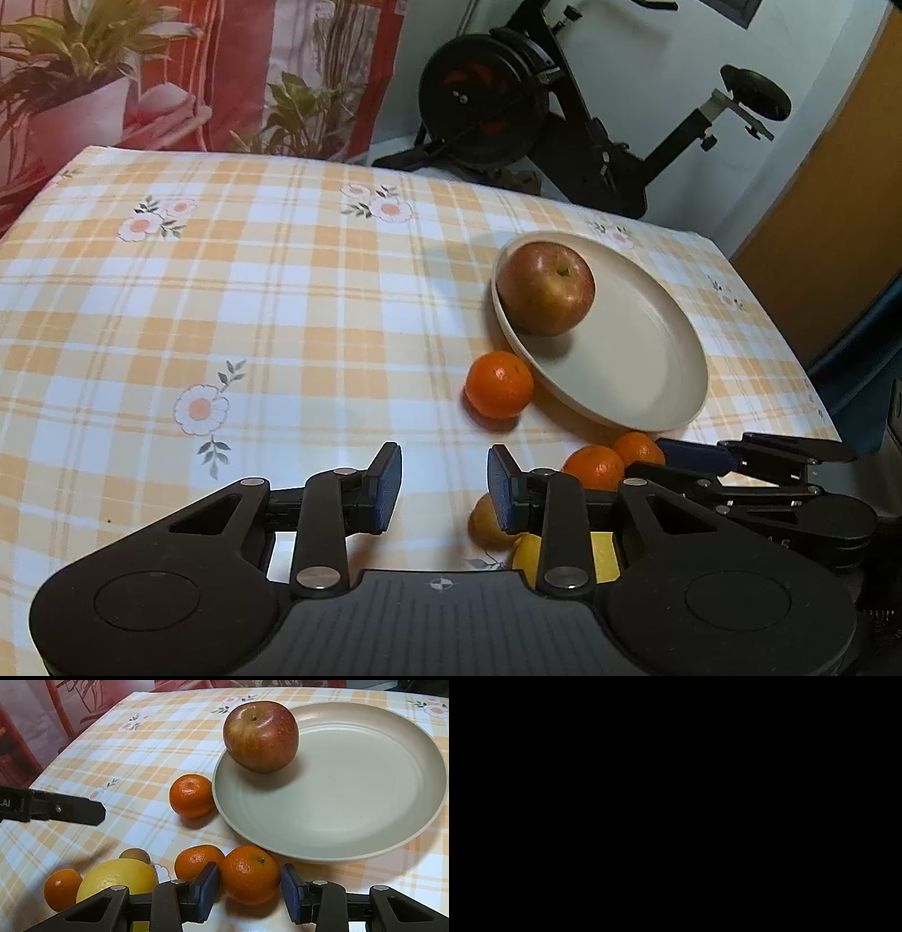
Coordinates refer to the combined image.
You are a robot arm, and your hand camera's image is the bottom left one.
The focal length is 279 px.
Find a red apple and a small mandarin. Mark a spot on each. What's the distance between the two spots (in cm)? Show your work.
Red apple: pixel (261, 737), depth ≈ 21.6 cm
Small mandarin: pixel (62, 889), depth ≈ 18.5 cm
Offset in the image plane ≈ 20.6 cm
Depth offset = 21.6 - 18.5 = 3.1 cm
Distance = √(offset in the image plane² + depth offset²) = √(20.6² + 3.1²) = 20.8 cm
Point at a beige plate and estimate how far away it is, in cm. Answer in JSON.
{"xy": [356, 787], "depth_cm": 21.8}
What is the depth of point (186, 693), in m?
0.483
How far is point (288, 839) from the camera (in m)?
0.199
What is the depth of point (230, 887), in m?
0.138
